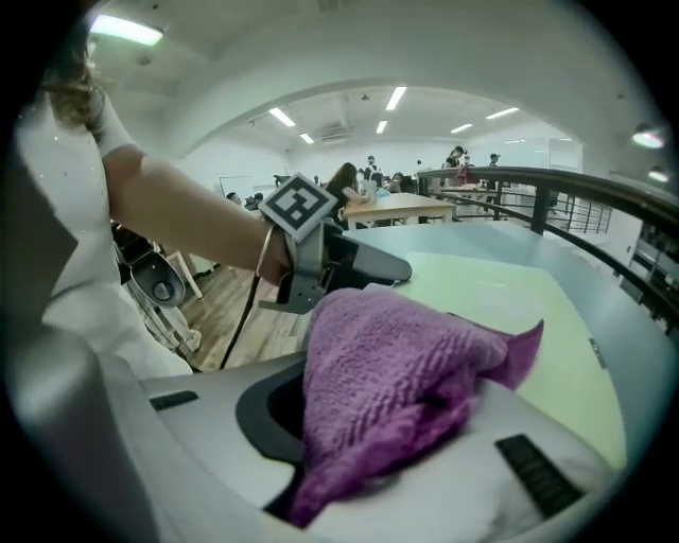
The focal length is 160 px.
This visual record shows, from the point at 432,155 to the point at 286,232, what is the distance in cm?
730.2

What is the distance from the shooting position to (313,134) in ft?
16.851

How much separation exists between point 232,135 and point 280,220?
506.2cm

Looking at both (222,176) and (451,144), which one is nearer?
(222,176)

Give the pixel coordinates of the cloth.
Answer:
(393,362)

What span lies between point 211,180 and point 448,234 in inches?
162.87

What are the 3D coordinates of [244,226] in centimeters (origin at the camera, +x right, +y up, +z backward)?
(-10.5, 4.7, -16.0)

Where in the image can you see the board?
[509,309]

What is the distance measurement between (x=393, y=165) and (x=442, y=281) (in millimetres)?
6829

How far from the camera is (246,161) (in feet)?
11.830

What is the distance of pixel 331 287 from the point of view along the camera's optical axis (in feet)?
0.766

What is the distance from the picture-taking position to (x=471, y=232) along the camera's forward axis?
0.456 meters

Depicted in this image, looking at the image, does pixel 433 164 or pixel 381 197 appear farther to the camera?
pixel 433 164

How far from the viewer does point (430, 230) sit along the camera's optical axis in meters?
0.522

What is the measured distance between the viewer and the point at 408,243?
1.481ft

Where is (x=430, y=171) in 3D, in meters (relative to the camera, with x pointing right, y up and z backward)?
(0.929, 0.995, -1.361)

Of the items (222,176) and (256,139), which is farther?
(256,139)

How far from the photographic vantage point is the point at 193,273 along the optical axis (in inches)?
94.77

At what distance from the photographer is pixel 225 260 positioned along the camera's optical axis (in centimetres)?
16.7
